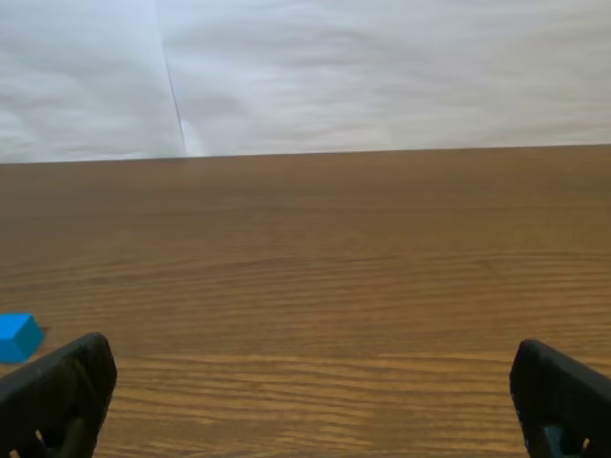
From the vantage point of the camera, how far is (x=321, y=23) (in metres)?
0.530

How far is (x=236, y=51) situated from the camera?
55.5 centimetres

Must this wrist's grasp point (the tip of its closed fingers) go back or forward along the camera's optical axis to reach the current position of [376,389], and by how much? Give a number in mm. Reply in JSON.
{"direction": "forward", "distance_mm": 185}

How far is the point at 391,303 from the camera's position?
354 mm

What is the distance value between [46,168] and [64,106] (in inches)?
4.02

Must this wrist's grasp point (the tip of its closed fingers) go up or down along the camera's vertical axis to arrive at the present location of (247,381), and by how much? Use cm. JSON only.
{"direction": "down", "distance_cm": 7.7}

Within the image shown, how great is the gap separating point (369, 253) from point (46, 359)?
35.1 centimetres

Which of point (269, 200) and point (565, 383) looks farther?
point (269, 200)

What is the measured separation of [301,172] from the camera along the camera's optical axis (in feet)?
1.893

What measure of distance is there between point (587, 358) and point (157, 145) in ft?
1.945

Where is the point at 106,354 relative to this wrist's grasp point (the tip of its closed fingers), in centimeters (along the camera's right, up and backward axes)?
(-4.8, 0.2, 0.2)

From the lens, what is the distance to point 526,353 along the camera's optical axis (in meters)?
0.092

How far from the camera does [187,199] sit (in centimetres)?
53.2

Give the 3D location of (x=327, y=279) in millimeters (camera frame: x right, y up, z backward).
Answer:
(21, -46, -384)

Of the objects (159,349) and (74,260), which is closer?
(159,349)

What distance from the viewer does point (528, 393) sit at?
0.090 meters

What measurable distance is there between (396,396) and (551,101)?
19.31 inches

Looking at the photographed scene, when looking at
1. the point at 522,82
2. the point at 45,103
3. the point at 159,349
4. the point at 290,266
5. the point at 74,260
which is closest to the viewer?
the point at 159,349

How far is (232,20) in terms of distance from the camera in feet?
1.756

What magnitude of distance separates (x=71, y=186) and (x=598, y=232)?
0.652 meters

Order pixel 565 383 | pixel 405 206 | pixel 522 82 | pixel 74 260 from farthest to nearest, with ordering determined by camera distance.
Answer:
pixel 522 82 → pixel 405 206 → pixel 74 260 → pixel 565 383

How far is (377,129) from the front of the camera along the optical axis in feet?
1.973

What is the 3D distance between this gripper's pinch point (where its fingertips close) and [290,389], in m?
0.206

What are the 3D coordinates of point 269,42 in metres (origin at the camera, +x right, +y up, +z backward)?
(-0.047, 0.244, -0.546)

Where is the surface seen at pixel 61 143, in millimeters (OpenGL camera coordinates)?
(-377, 133, -648)

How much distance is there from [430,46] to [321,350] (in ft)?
1.384
